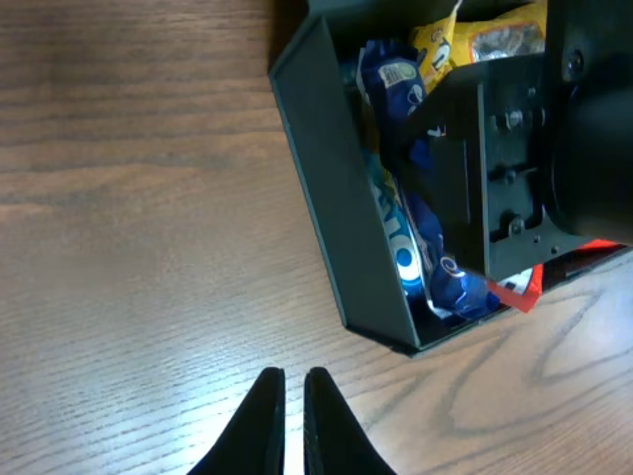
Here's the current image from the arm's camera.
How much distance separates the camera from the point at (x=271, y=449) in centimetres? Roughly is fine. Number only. 7
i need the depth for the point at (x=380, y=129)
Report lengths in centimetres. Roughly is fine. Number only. 22
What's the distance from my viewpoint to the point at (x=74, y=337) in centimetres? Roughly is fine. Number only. 23
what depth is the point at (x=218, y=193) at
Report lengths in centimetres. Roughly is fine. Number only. 27
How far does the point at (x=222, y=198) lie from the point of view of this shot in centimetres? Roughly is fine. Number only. 27
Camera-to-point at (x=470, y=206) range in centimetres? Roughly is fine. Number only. 13
